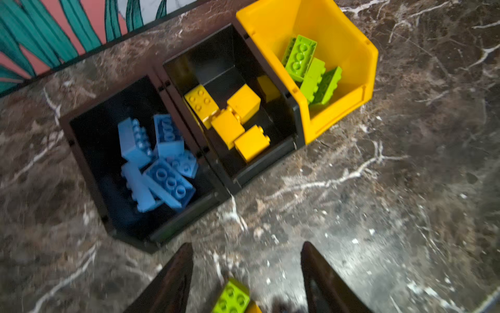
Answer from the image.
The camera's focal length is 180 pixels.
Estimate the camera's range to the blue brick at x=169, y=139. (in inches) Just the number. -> 8.9
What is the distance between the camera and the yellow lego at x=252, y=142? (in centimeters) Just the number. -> 24.0
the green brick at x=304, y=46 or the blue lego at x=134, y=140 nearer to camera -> blue lego
